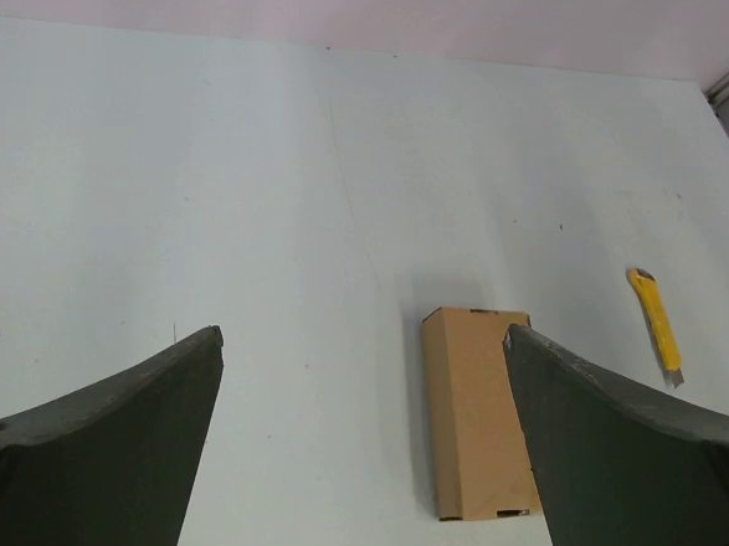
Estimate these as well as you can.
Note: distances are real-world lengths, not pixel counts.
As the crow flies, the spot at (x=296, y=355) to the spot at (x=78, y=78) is 38.7 centimetres.
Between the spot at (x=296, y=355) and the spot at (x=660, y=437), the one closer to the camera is the spot at (x=660, y=437).
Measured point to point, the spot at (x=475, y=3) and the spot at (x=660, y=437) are 67.1 centimetres apart.
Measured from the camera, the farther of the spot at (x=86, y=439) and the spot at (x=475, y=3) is the spot at (x=475, y=3).
